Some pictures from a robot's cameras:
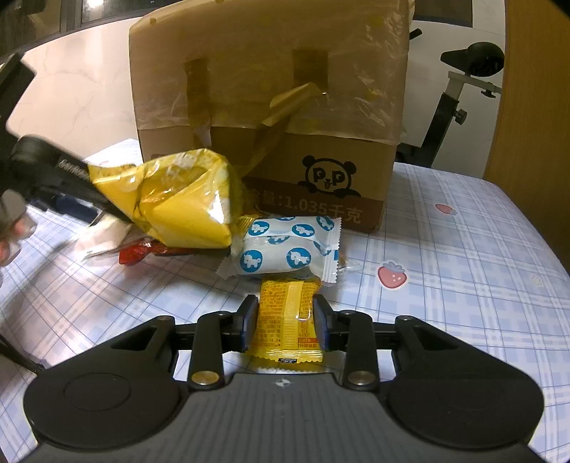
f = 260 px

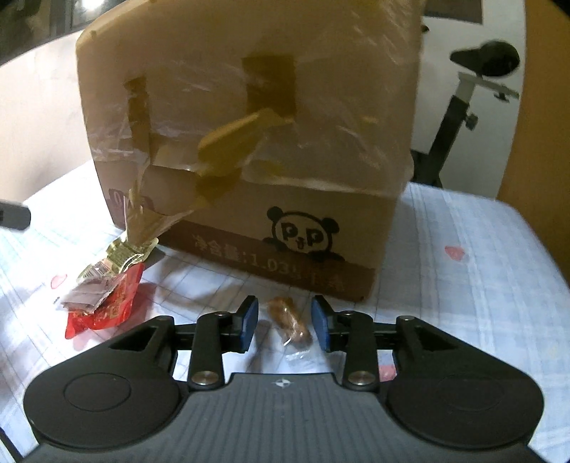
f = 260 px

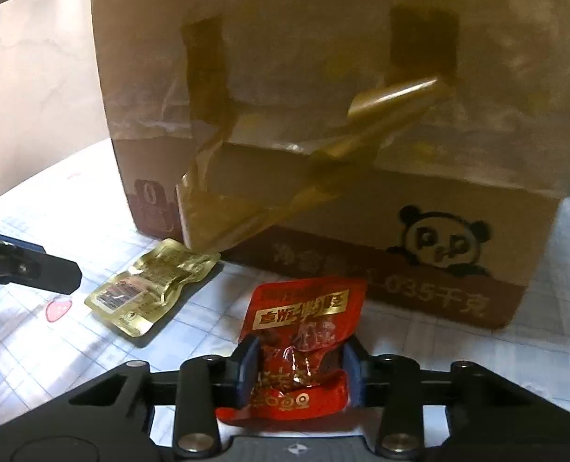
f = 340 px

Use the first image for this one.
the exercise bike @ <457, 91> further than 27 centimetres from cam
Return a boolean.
True
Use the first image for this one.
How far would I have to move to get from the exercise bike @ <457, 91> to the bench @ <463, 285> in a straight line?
About 81.7 centimetres apart.
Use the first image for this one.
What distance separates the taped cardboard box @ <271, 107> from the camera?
17.7 centimetres, roughly.
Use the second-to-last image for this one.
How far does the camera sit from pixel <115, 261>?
The depth is 22.0 centimetres.
